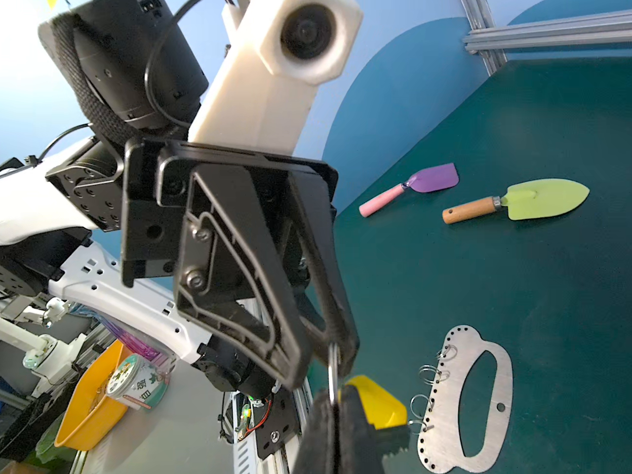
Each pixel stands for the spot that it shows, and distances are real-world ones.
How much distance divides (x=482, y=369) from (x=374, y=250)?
27.8 centimetres

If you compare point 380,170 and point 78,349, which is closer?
point 380,170

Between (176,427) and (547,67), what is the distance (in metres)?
0.975

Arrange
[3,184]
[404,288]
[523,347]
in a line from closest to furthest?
1. [3,184]
2. [523,347]
3. [404,288]

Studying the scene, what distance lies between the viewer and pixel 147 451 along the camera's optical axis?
0.661 metres

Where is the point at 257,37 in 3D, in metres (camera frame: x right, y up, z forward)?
(-0.023, 0.073, 0.125)

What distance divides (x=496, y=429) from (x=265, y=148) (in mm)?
341

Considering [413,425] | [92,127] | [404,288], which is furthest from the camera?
[404,288]

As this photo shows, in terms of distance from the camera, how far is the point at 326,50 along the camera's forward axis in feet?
0.418

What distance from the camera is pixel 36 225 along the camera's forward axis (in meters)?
0.330

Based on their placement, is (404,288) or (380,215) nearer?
(404,288)

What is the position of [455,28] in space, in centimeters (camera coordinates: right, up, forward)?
(32.1, 44.9, 71.2)

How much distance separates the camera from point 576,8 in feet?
1.730

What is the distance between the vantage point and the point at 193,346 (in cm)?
45.4

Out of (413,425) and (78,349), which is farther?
(78,349)

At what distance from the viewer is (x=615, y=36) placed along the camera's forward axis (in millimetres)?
453

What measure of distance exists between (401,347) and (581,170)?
1.109 feet

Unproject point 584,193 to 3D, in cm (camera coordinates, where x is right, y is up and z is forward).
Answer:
(35.1, 5.3, 40.7)

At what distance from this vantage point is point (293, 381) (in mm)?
122

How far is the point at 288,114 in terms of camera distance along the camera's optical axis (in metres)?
0.149

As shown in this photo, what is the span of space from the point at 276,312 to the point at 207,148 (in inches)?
2.92

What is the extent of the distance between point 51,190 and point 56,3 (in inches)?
18.04

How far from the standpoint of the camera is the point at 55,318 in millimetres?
1152
